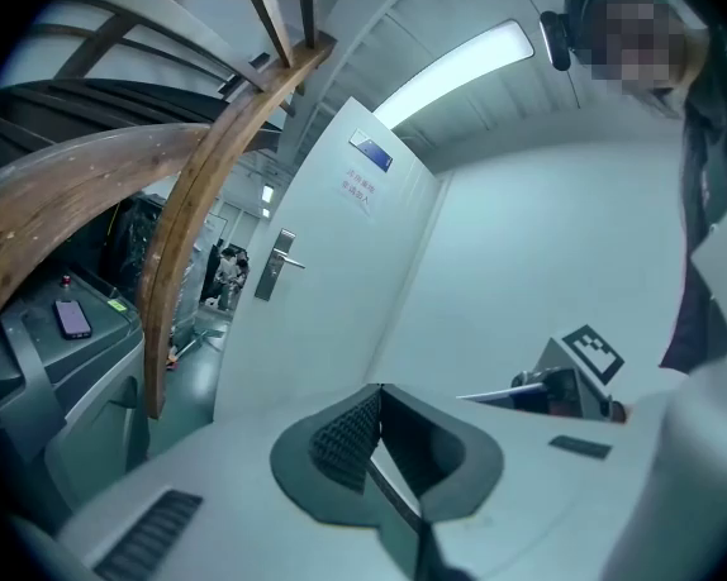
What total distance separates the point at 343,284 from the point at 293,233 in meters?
0.384

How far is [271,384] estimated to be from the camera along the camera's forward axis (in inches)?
37.88

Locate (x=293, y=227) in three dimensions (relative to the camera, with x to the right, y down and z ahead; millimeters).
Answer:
(-339, -302, 870)

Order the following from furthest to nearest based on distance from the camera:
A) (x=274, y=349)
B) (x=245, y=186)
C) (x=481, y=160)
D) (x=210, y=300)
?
1. (x=245, y=186)
2. (x=210, y=300)
3. (x=481, y=160)
4. (x=274, y=349)

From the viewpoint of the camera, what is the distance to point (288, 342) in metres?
0.973

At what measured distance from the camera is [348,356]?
3.919 ft

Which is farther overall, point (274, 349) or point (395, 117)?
point (395, 117)

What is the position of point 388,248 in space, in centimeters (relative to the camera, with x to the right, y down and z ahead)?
(15.4, -26.4, 117.9)

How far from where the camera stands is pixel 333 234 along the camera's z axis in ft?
3.225

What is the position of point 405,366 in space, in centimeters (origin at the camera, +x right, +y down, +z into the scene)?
(25.3, 46.4, 110.0)

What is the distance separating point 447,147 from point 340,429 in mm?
2036

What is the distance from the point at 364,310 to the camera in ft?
3.882

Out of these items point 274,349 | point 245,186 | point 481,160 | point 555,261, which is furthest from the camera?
point 245,186

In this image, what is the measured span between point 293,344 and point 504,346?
3.454 feet

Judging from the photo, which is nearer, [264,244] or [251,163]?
[264,244]

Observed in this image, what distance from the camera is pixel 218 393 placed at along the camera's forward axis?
0.816 meters

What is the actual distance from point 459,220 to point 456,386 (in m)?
0.990

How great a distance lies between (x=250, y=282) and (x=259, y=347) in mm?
331

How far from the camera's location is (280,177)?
3.259m

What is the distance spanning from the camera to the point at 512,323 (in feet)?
2.379

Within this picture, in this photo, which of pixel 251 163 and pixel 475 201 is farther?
pixel 251 163

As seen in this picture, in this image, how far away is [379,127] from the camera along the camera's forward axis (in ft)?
3.135

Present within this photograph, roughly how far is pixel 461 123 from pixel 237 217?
5.158 m
